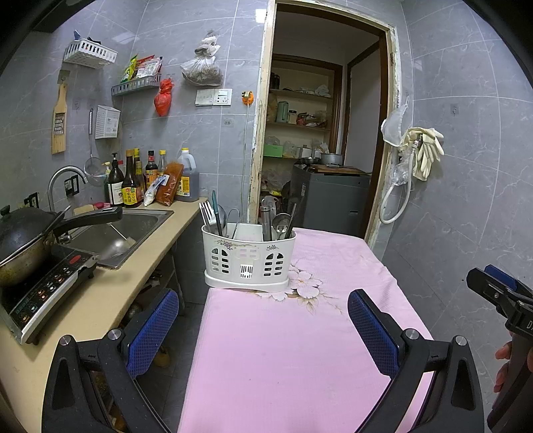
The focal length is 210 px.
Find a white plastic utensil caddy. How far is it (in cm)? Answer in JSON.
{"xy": [243, 262], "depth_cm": 39.0}
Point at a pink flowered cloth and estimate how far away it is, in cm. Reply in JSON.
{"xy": [289, 364], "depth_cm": 27.0}
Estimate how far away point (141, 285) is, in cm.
39.0
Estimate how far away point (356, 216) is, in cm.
144.2
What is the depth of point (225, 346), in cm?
29.2
